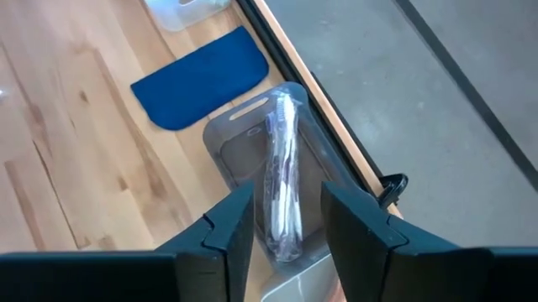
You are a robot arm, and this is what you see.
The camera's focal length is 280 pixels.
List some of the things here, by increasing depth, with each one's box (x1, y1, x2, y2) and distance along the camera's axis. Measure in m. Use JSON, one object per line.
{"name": "clear plastic wrapped package", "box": [263, 90, 303, 262], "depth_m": 0.319}
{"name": "clear plastic container", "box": [203, 82, 356, 274], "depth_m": 0.396}
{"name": "blue fabric pouch", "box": [131, 27, 269, 130], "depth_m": 0.407}

